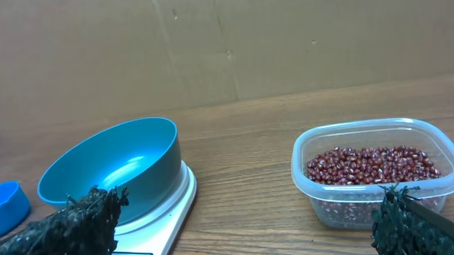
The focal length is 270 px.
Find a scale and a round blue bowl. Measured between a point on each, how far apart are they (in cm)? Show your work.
Scale: pixel (146, 236), depth ≈ 30.5 cm
Round blue bowl: pixel (8, 200), depth ≈ 39.2 cm
Gap in the image plane ≈ 23.8 cm
Depth gap = 39.2 − 30.5 = 8.7 cm
Distance = √(gap in the image plane² + depth gap²) = √(23.8² + 8.7²) = 25.3 cm
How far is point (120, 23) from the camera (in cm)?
62.4
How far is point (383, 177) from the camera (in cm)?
28.1
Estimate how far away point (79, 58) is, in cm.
68.1
